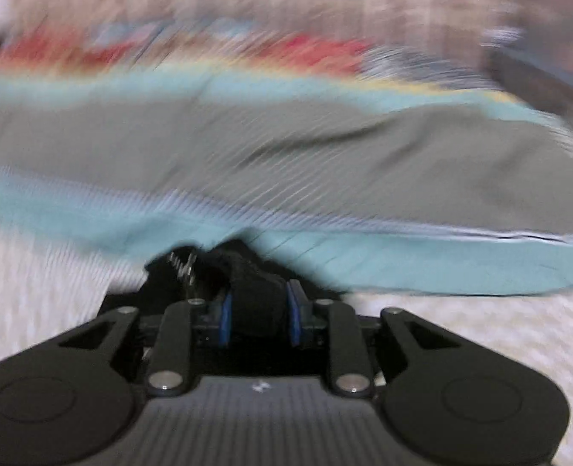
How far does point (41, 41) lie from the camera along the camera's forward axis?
25.79 inches

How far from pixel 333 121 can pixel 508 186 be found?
0.764 ft

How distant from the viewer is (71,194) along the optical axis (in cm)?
33.1

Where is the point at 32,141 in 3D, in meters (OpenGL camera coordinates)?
(-0.418, 0.145, -0.382)

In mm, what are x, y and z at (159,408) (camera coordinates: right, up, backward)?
(-22, -32, -48)

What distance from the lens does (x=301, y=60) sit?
19.09 inches

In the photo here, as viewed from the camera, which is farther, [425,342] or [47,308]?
[47,308]

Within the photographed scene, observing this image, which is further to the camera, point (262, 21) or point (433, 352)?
point (262, 21)

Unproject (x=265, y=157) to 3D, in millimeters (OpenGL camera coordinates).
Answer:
(-23, 84, -351)

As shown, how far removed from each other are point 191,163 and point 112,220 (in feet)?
0.374

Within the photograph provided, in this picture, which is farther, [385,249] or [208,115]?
[208,115]

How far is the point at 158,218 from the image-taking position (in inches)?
12.31

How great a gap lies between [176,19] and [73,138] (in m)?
0.782

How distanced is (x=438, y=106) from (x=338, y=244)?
0.814 feet

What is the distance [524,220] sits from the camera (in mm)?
289

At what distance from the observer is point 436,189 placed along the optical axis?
1.028 ft

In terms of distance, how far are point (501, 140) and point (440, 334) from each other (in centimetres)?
38.3

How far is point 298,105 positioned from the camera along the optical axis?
0.390m

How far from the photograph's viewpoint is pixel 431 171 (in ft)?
1.061

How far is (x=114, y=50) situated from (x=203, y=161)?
734mm

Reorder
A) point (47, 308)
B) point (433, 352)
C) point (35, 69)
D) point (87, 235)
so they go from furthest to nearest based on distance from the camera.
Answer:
point (35, 69) → point (87, 235) → point (47, 308) → point (433, 352)

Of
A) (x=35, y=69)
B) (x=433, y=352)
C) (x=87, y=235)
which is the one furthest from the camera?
(x=35, y=69)

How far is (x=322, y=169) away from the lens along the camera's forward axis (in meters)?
0.336
